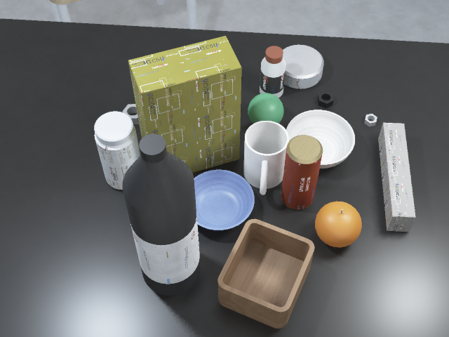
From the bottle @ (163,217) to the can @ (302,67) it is 51.0 cm.
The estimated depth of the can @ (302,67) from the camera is 119.5 cm.
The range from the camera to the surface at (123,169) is 103.6 cm.
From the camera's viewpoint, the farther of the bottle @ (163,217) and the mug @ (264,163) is the mug.
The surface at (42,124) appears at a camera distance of 116.6 cm.
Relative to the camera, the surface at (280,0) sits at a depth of 249.4 cm.
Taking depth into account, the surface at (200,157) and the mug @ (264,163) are 11.8 cm apart.
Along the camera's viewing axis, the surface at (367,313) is 96.4 cm out.
